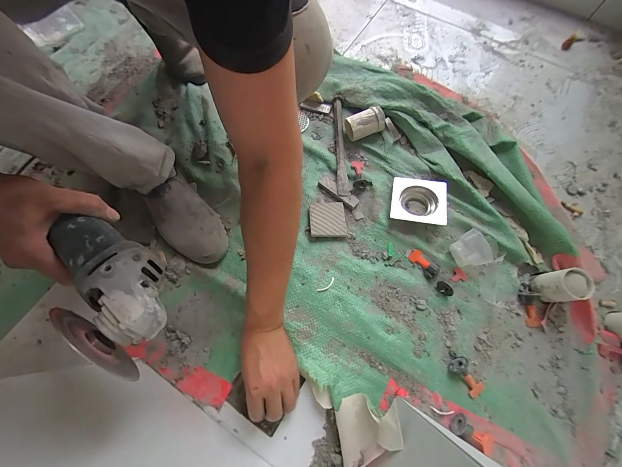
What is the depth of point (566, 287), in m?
0.449
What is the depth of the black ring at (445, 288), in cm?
49.6
